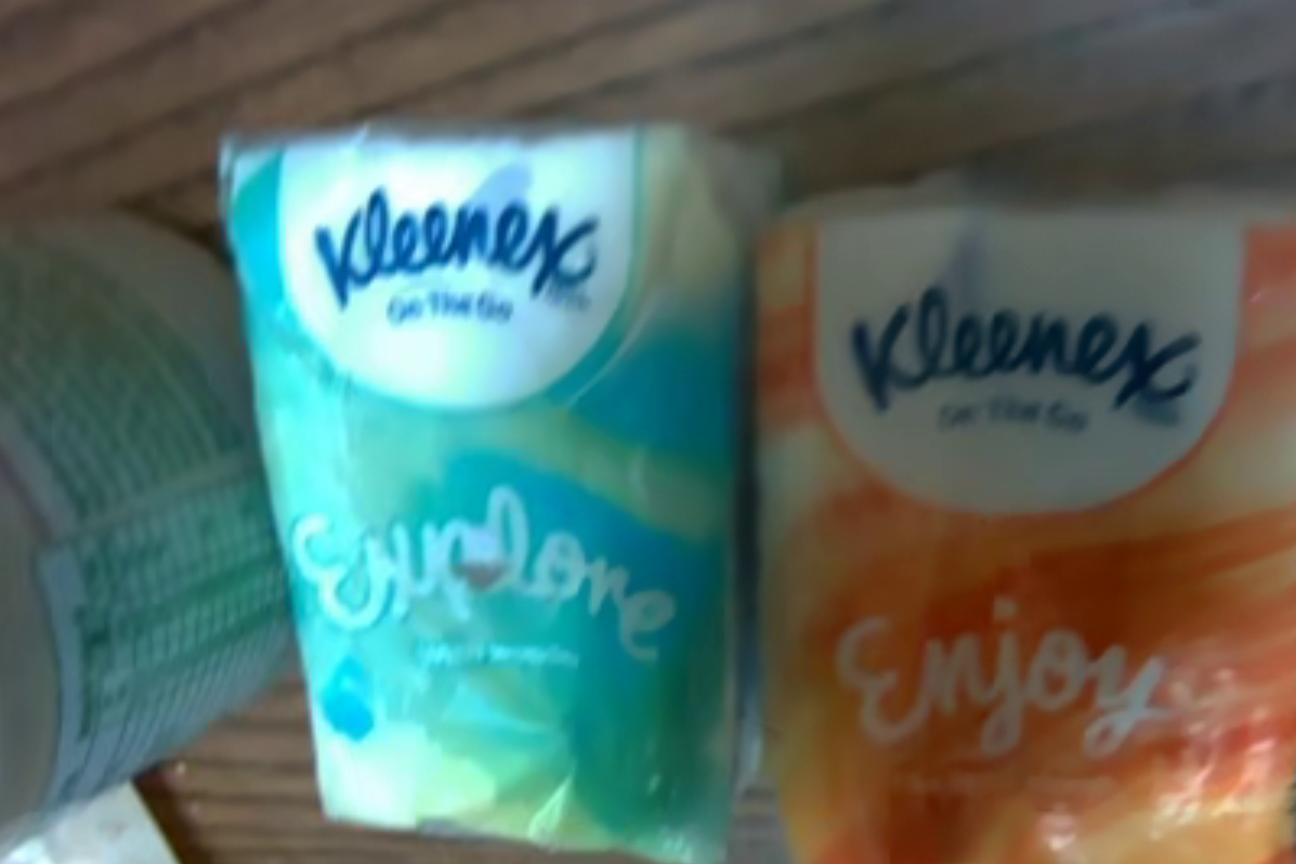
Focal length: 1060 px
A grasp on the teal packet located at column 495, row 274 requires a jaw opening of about 4.8 cm.
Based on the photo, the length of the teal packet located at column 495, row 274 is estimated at 7.4 cm.
